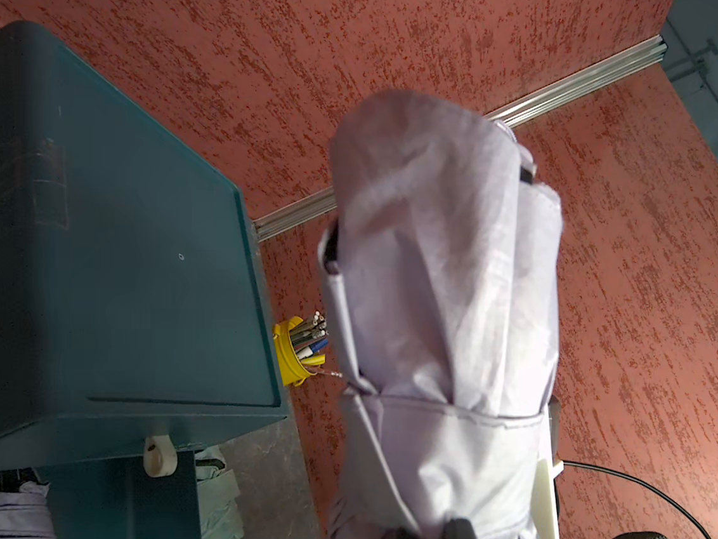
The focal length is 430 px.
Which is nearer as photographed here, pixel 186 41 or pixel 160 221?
pixel 160 221

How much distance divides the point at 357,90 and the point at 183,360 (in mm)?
619

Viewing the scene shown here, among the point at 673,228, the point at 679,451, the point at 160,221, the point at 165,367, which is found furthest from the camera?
the point at 673,228

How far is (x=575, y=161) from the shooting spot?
32.94 inches

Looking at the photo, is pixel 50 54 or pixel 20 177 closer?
pixel 20 177

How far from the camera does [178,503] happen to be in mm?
358

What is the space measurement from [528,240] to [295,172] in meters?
0.88

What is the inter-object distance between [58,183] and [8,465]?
12.8cm

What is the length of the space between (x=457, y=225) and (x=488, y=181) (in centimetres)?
1.1

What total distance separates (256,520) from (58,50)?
56.5cm

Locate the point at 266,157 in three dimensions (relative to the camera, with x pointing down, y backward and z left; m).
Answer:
(-0.196, -0.874, 0.166)

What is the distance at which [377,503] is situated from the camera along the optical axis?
8.5 cm

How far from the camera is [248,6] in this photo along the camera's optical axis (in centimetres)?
61.7

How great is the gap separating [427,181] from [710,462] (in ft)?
2.76

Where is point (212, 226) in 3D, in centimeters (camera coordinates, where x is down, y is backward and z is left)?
(-3.0, -36.1, 10.9)

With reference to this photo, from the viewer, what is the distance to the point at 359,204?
8.9 cm

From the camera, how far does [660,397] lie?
0.66 m

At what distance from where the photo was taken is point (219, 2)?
1.991 ft

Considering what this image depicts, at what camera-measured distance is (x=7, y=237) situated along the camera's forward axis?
0.711 feet

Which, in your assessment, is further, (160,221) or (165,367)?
(160,221)

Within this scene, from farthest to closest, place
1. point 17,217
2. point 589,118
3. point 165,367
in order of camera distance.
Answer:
point 589,118
point 165,367
point 17,217

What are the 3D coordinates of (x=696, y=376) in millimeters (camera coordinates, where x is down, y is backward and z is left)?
(175, -651, -593)

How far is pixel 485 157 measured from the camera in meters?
0.09
